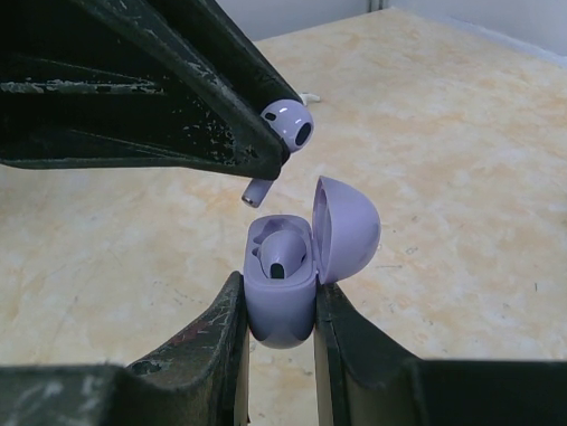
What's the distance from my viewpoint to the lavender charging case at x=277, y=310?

Estimated at 11.3 cm.

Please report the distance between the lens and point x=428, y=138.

It's roughly 46.1 cm from the lens.

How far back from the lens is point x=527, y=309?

Close to 28.8 cm.

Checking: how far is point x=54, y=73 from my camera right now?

It's 10.8 cm away.

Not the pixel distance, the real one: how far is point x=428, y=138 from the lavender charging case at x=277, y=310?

Estimated: 39.5 cm.

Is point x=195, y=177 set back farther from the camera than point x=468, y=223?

yes

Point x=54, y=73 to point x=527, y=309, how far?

Roughly 30.2 cm.

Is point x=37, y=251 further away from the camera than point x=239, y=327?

yes

